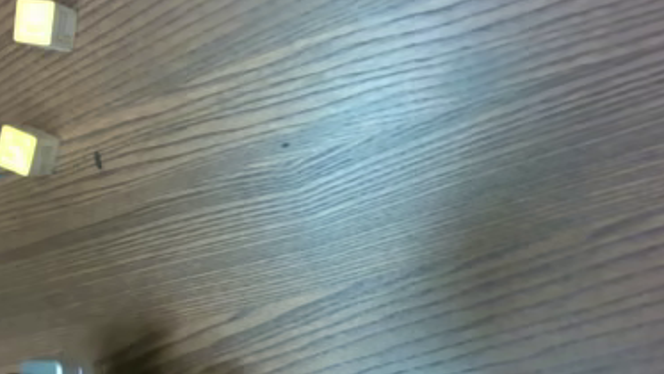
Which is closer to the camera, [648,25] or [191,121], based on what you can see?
[648,25]

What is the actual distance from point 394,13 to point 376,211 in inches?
4.89

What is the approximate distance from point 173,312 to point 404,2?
10.34 inches

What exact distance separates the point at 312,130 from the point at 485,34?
0.12m

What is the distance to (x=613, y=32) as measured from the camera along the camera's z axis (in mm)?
366

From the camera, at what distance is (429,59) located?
14.93 inches

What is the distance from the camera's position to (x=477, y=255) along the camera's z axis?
382mm

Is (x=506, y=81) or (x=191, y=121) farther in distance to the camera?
(x=191, y=121)

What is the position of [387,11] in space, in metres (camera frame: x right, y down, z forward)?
(0.032, -0.109, 0.380)

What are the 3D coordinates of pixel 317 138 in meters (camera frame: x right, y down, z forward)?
(-0.011, -0.032, 0.390)

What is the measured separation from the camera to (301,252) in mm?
396

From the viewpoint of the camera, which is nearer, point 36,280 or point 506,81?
point 506,81

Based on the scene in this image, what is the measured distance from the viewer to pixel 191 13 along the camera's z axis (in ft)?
1.30

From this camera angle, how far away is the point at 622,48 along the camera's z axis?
1.201 ft

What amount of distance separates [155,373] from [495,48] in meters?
0.32

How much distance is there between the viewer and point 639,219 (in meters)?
0.37

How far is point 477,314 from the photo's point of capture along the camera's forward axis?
0.38 meters

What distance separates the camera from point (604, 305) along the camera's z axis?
1.228 feet

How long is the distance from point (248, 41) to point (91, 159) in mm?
144

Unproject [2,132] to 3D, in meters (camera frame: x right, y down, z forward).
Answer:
(-0.235, -0.040, 0.385)

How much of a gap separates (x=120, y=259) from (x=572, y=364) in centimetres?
31.4
